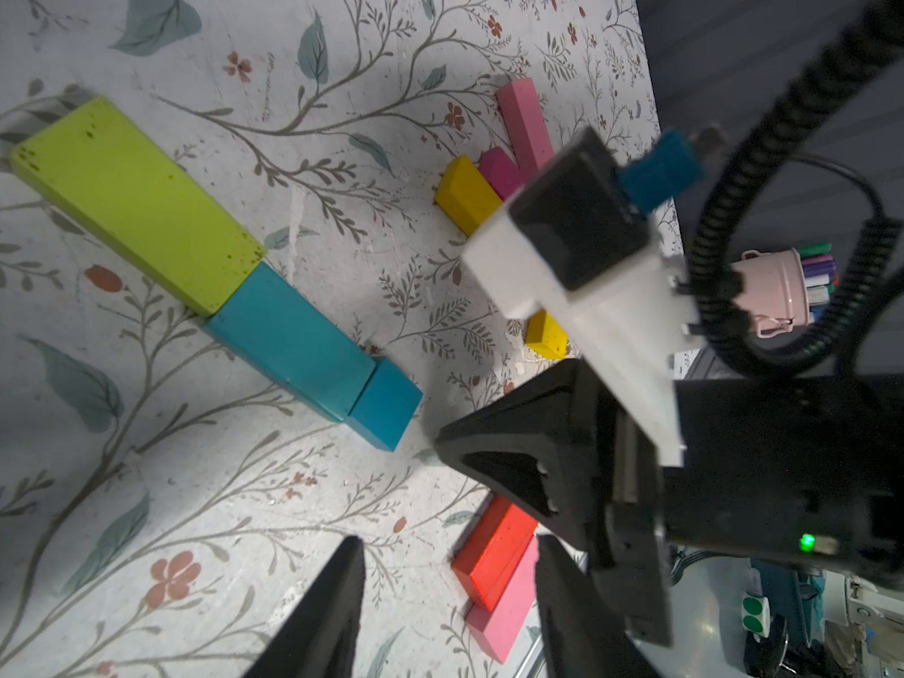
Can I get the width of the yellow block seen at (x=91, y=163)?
1.2 inches.
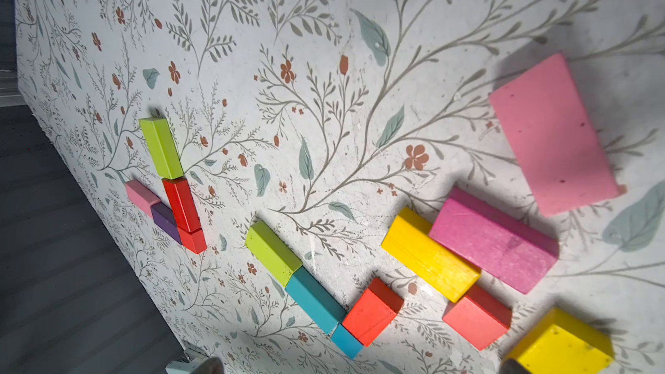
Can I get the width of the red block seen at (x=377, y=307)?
1.2 inches.
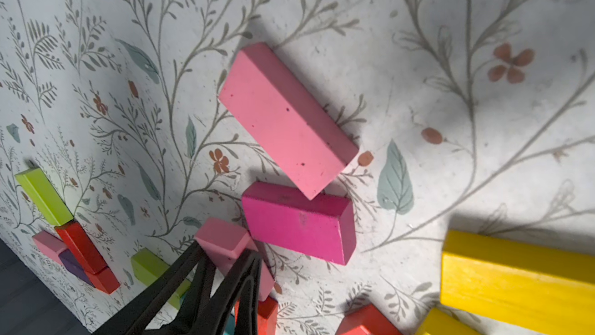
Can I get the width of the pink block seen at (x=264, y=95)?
1.2 inches.
